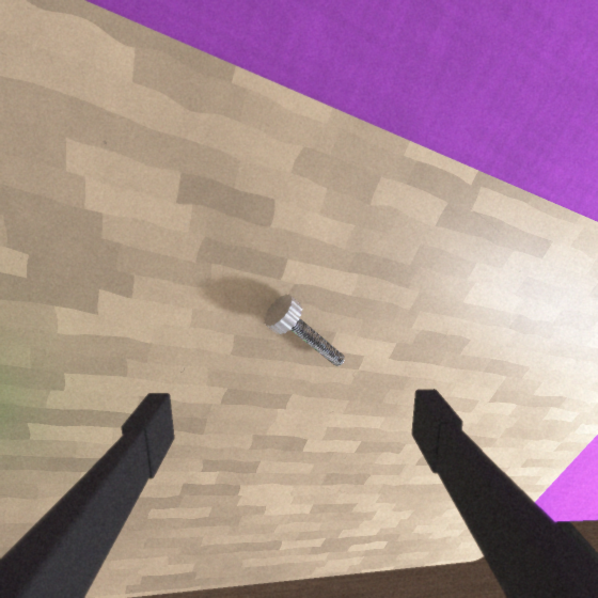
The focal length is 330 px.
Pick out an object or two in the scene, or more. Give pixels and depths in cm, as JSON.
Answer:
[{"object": "bolt", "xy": [288, 316], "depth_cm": 15.6}]

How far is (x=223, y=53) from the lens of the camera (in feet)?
0.394

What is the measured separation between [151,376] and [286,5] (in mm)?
173

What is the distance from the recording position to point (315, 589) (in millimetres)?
2098

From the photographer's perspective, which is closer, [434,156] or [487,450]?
[434,156]

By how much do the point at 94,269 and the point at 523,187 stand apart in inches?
8.41

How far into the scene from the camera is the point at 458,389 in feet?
0.778

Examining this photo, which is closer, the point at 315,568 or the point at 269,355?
the point at 269,355

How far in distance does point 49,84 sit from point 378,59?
120 mm

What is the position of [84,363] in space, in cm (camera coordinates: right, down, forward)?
(-10.5, 3.2, 16.3)

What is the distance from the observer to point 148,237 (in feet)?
0.468

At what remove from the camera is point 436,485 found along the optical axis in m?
0.292

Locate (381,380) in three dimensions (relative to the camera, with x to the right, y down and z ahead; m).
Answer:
(0.054, 0.053, 0.216)

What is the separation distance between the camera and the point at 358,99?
137 mm

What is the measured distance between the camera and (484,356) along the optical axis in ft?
0.744

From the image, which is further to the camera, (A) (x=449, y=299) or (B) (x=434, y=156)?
(A) (x=449, y=299)

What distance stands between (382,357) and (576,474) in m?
0.314

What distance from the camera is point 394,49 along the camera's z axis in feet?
0.432
